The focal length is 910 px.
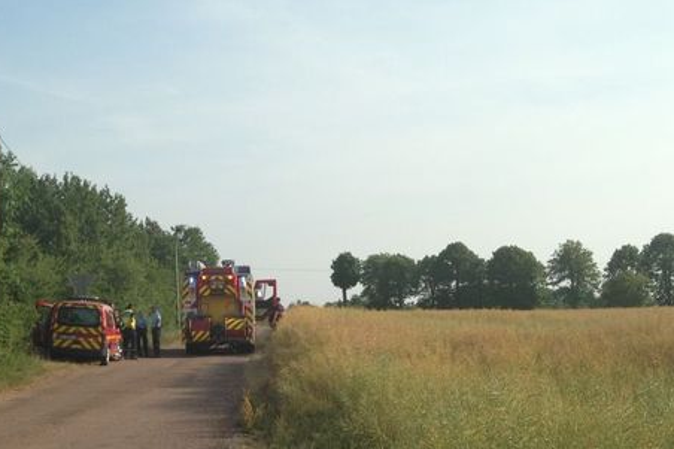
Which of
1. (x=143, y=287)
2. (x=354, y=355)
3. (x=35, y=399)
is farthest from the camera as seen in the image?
(x=143, y=287)

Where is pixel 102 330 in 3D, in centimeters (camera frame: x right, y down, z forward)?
(-716, 322, 2806)

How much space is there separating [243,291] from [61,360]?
8.65m

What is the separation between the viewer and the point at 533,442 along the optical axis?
7629 millimetres

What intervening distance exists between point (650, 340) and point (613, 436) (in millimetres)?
12804

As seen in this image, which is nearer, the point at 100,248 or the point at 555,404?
the point at 555,404

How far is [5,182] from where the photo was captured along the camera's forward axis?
42.7 metres

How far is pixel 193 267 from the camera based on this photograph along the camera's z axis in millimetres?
37461

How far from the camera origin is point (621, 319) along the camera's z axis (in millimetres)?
33009

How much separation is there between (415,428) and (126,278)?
39489 mm

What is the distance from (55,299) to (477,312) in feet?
96.2

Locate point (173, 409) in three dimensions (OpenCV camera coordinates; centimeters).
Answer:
(-289, 327, 1630)

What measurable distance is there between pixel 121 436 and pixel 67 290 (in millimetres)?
25772

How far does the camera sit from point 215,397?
18402 millimetres

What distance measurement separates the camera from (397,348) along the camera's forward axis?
1768cm

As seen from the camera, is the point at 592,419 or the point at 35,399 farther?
the point at 35,399

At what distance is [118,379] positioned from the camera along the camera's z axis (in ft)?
73.3

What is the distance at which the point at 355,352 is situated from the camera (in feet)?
52.8

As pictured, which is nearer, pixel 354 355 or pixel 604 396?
pixel 604 396

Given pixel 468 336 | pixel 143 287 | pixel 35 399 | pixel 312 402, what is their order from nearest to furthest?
pixel 312 402
pixel 35 399
pixel 468 336
pixel 143 287

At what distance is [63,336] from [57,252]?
128 feet

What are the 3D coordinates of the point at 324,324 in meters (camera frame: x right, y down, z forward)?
(-0.34, 2.73, 25.02)

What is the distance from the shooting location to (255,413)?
14.2 metres
